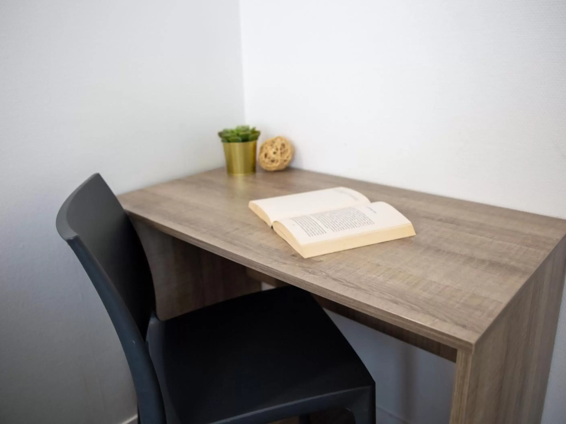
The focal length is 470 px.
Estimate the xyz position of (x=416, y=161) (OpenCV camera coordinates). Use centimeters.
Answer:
(33, -12, 116)

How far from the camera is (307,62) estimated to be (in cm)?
132

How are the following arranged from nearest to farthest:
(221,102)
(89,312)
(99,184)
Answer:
(99,184) → (89,312) → (221,102)

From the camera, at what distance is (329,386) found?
33.5 inches

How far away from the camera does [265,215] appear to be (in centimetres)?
101

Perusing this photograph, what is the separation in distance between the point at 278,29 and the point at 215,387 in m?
0.99

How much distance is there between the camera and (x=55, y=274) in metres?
1.16

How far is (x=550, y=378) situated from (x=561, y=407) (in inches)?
2.7

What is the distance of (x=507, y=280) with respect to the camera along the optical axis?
73 cm

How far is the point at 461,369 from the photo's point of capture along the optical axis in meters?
0.63

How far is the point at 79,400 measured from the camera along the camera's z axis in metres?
1.25

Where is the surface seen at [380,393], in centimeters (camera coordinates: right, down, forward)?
(29, 54, 141)

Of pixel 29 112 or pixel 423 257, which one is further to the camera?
pixel 29 112

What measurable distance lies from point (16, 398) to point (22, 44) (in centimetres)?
81

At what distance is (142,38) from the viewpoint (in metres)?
1.22

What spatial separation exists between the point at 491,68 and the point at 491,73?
0.01 metres

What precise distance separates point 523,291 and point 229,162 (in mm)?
867

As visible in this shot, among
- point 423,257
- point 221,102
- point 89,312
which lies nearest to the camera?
point 423,257

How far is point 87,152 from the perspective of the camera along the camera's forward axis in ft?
3.81

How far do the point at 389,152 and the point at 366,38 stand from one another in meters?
0.29

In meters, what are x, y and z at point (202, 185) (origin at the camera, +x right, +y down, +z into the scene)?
(-0.22, -0.07, 1.30)

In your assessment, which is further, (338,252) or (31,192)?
(31,192)

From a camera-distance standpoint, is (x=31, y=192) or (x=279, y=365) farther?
(x=31, y=192)
